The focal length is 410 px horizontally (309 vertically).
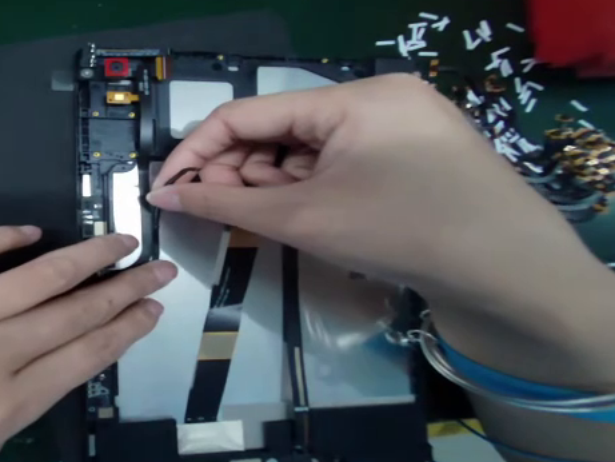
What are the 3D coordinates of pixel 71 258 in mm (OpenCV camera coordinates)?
(-61, 11, 110)

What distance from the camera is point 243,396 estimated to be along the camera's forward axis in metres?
0.191

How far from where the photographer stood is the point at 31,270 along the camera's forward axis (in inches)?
3.93

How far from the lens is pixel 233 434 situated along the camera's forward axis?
0.180 m

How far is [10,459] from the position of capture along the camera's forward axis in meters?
0.147

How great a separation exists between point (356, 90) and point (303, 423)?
0.166m

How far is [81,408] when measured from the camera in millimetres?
144

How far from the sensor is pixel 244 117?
14.1 centimetres

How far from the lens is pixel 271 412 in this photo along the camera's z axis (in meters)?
0.195

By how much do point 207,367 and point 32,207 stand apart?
0.368ft

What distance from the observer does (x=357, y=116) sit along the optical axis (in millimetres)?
132

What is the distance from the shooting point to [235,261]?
18.2cm

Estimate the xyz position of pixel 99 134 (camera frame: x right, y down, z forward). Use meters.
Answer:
(-0.071, -0.051, 0.151)

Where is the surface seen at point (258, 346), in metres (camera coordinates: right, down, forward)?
(-0.018, 0.067, 0.201)
